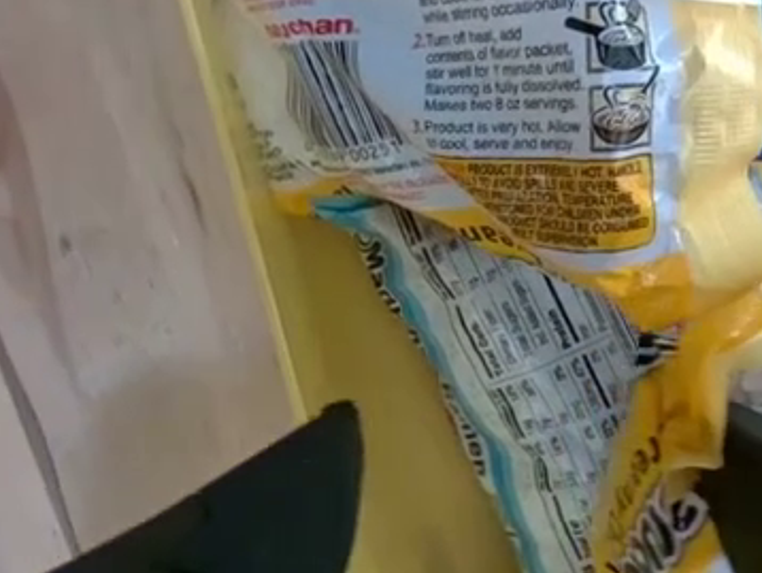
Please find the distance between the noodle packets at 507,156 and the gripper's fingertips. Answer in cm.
4.4
